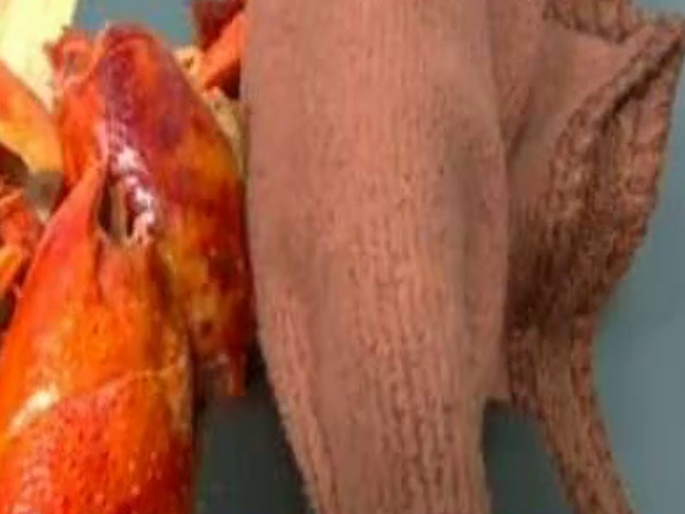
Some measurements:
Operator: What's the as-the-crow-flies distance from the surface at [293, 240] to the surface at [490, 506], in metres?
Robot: about 0.037 m
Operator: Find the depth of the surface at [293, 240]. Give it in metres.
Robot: about 0.117 m
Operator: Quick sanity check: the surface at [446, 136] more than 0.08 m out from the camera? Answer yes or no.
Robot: yes
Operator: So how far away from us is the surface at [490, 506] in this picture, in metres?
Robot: about 0.103 m
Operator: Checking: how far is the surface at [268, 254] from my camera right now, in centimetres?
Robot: about 12.3 cm
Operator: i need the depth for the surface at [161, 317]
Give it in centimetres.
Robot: about 13.3 cm
